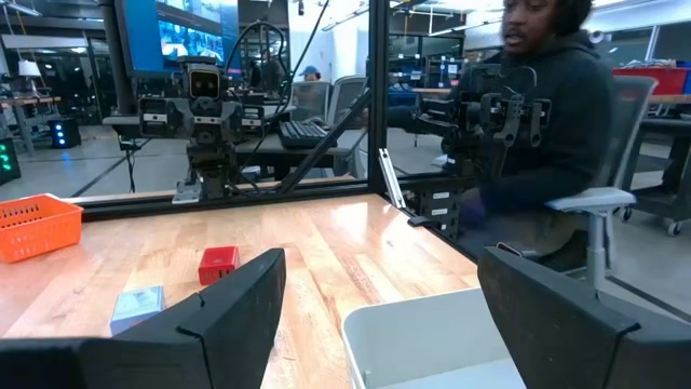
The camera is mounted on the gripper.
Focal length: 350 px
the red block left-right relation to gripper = left
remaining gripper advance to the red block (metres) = 0.300
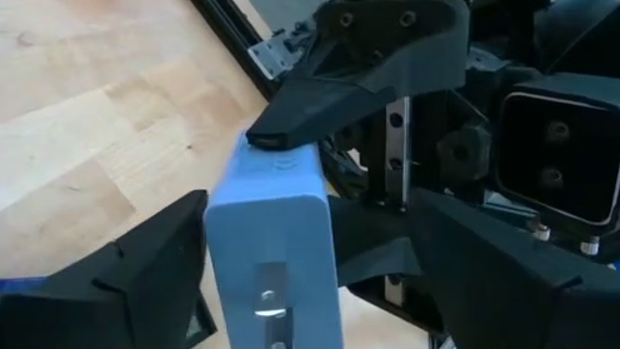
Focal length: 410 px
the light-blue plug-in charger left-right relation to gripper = left
